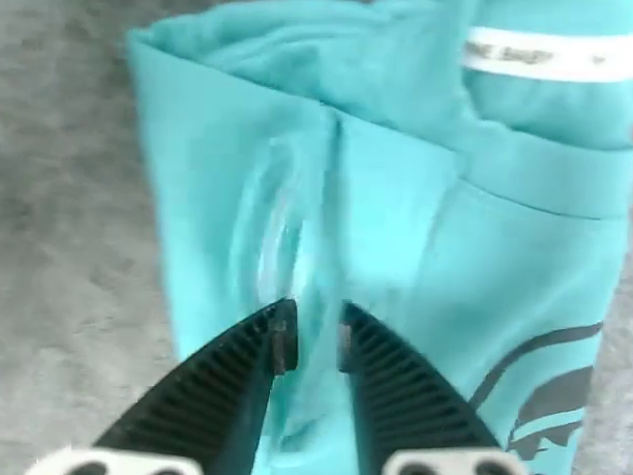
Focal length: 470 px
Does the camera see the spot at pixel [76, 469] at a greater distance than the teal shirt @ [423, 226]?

no

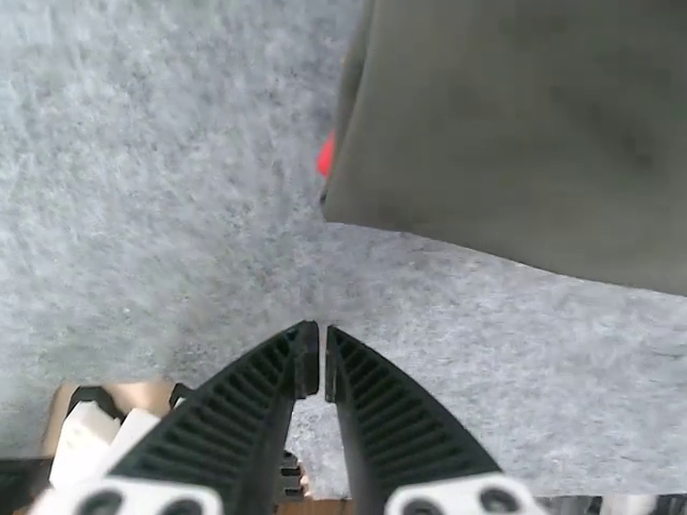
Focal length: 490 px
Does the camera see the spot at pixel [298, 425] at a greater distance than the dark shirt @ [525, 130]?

yes

